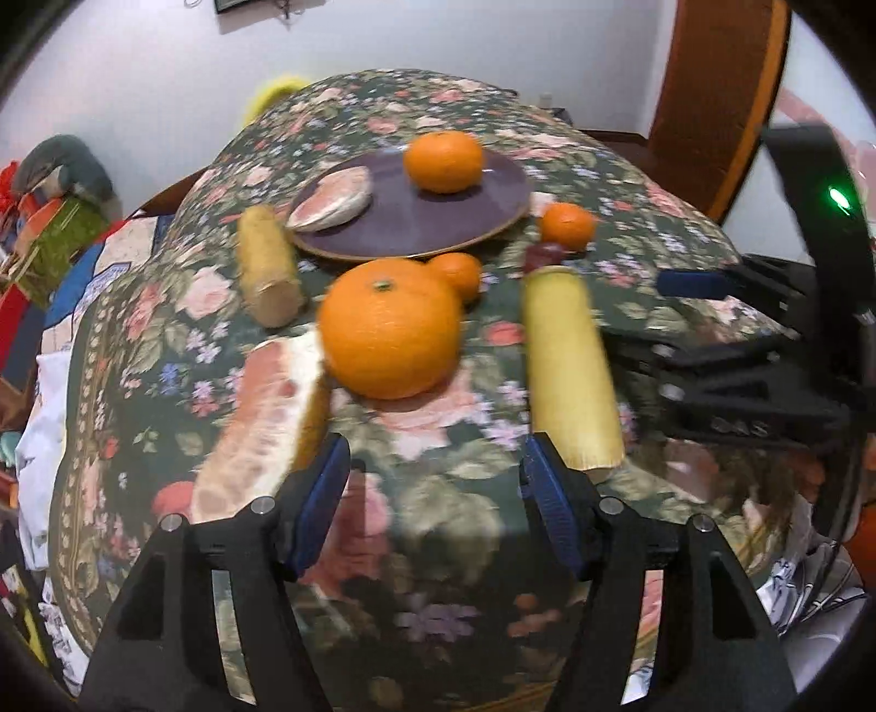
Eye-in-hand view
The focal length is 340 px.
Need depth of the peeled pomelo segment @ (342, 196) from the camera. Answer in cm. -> 22.6
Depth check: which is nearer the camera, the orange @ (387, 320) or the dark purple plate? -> orange
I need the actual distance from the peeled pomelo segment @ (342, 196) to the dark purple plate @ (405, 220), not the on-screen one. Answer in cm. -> 5.2
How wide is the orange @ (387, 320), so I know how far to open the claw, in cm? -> 6.2
